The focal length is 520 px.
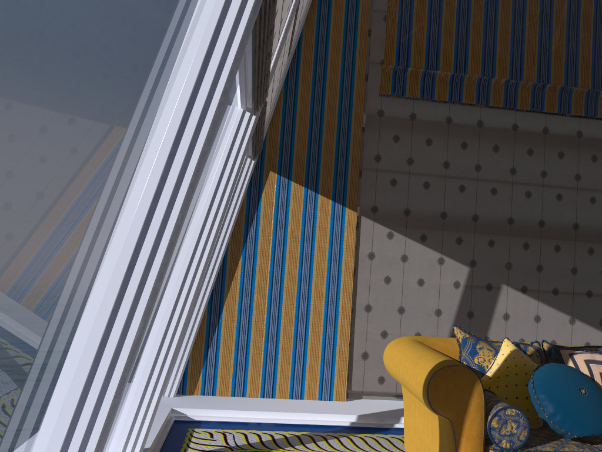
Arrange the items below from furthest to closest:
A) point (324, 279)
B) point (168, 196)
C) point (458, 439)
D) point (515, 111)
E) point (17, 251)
point (17, 251)
point (515, 111)
point (324, 279)
point (458, 439)
point (168, 196)

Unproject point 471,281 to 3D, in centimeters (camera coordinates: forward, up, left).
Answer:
(486, -47, -149)

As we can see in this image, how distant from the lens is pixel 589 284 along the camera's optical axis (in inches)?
197

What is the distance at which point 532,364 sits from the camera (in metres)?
3.05

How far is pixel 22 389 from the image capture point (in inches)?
760

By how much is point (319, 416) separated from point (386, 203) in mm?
1948

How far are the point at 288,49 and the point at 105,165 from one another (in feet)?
62.1

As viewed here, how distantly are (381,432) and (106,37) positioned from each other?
887 inches

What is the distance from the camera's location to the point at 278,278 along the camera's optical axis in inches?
182

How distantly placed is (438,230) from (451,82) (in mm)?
1384

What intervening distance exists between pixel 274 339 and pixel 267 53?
2820 mm

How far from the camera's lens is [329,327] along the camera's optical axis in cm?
465

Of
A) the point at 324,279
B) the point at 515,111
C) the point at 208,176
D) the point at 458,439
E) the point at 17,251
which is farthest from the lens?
the point at 17,251

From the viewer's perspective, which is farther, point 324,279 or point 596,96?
point 596,96

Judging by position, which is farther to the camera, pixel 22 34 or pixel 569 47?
pixel 22 34

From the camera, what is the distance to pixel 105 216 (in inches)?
823

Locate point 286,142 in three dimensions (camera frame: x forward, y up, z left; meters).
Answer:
(4.70, 0.80, 0.24)

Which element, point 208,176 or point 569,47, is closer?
point 569,47

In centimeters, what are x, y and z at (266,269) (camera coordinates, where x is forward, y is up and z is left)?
(462, -33, 40)

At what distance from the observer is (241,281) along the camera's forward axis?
15.0 ft

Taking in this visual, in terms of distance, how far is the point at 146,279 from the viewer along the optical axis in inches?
61.7

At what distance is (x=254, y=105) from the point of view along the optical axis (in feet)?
9.65

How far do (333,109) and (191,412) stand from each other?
2.86 m
